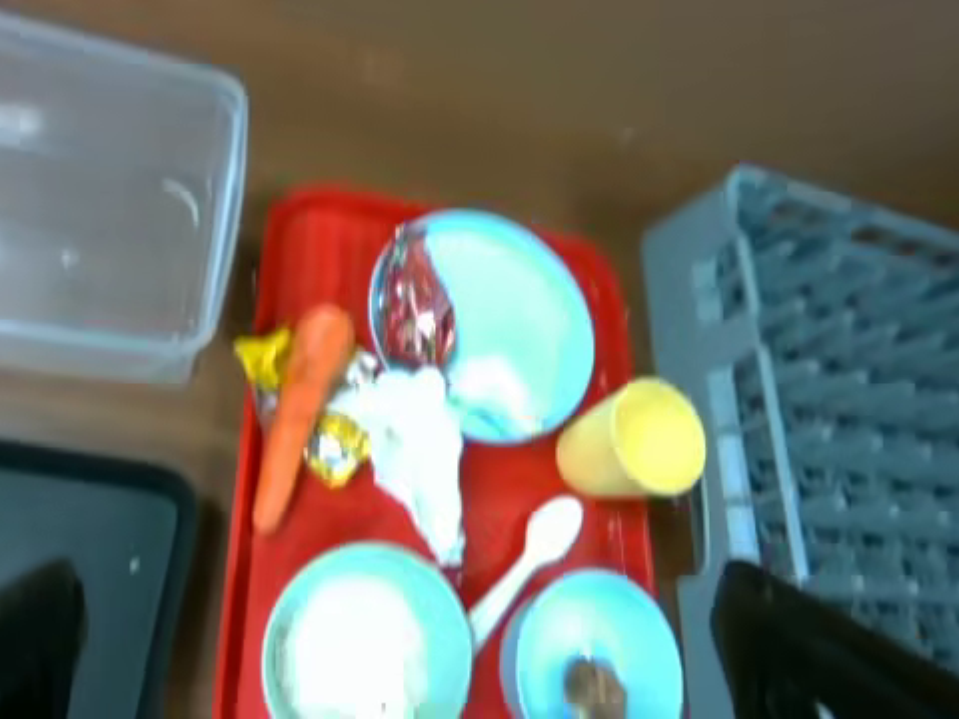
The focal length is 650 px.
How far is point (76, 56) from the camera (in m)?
0.360
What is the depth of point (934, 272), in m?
0.609
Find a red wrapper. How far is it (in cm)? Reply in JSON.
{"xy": [418, 318], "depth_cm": 46.3}
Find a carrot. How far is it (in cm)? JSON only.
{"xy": [320, 348], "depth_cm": 41.5}
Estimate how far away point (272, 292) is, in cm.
45.6
